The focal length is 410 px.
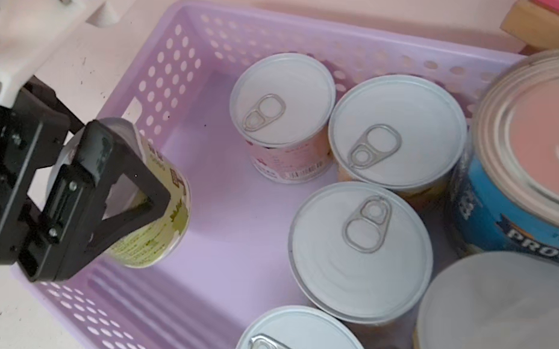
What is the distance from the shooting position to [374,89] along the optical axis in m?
0.298

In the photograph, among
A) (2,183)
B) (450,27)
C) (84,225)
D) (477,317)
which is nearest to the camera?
(2,183)

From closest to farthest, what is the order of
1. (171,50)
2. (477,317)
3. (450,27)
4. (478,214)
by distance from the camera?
(477,317)
(478,214)
(171,50)
(450,27)

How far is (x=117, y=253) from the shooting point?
0.242 m

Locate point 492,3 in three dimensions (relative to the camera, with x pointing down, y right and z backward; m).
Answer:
(-0.136, 0.170, -0.388)

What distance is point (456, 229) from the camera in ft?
0.939

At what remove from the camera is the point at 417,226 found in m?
0.258

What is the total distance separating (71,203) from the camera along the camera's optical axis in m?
0.161

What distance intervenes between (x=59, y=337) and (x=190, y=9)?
0.960 ft

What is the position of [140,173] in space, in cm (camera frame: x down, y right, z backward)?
(0.0, -7.3, -20.0)

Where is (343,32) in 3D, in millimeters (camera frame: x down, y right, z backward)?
(-94, 41, -299)

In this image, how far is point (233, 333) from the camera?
12.21 inches

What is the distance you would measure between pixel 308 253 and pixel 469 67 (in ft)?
0.467

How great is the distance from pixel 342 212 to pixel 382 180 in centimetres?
3.1

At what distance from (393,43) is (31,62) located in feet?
0.742

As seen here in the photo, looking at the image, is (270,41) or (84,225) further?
(270,41)

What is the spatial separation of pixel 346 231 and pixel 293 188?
0.091 metres

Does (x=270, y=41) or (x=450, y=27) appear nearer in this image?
(x=270, y=41)

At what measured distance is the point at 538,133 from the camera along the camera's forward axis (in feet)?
0.710

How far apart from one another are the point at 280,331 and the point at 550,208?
138mm

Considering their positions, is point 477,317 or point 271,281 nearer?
point 477,317

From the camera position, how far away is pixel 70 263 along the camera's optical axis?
0.169m

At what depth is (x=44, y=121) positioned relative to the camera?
0.473 ft
